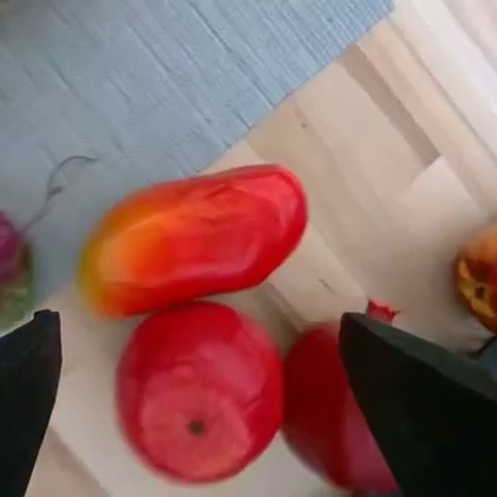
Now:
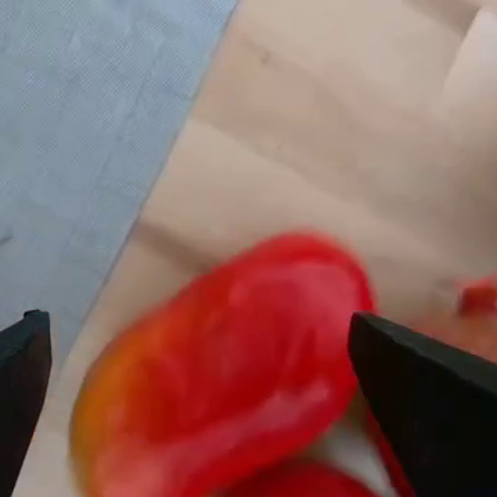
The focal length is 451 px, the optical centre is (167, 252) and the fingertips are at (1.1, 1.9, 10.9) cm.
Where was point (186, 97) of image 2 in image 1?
[246, 124]
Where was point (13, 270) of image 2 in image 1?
[90, 181]
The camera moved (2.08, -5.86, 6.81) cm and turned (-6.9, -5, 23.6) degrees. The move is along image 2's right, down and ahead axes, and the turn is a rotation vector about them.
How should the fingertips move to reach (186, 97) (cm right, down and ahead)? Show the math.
In image 1: (246, 124)
Lens distortion: small
Corrected for the turn = (246, 124) rotated by (6.9, 5, -23.6) degrees = (217, 31)
Disparity in y = 31 − 97 = -66 px
Pixels from centre = 31 − 252 = -221 px
Depth = (focal length × move down − pixels from centre × move ahead) ÷ disparity = (451 × (-5.86) − (-221) × 6.81) ÷ (-66) = (-2642.86 − (-1505.01)) ÷ (-66) = -1137.85 ÷ (-66) = 17.2 cm
Right of the camera = (x − centre x) × depth ÷ focal length = (186 − 167) × 17.2 ÷ 451 = 0.7 cm
Down from the camera = (y − centre y) × depth ÷ focal length = (97 − 252) × 17.2 ÷ 451 = -5.9 cm
From the fingertips = (right, down, depth) − fingertips = (0.7, -5.9, 17.2) − (1.1, 1.9, 10.9) = (-0.4, -7.8, 6.3) cm
If I closed now, would that point be between the fingertips? no
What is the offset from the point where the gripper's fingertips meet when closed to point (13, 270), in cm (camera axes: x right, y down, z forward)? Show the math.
In image 1: (90, 181)
Lens distortion: small
Corrected for the turn = (90, 181) rotated by (6.9, 5, -23.6) degrees = (95, 156)
Disparity in y = 156 − 270 = -114 px
Pixels from centre = 156 − 252 = -96 px
Depth = (focal length × move down − pixels from centre × move ahead) ÷ disparity = (451 × (-5.86) − (-96) × 6.81) ÷ (-114) = (-2642.86 − (-653.76)) ÷ (-114) = -1989.1 ÷ (-114) = 17.4 cm
Right of the camera = (x − centre x) × depth ÷ focal length = (13 − 167) × 17.4 ÷ 451 = -5.9 cm
Down from the camera = (y − centre y) × depth ÷ focal length = (270 − 252) × 17.4 ÷ 451 = 0.7 cm
From the fingertips = (right, down, depth) − fingertips = (-5.9, 0.7, 17.4) − (1.1, 1.9, 10.9) = (-7.0, -1.2, 6.5) cm
If I closed now, would that point be between the fingertips? no
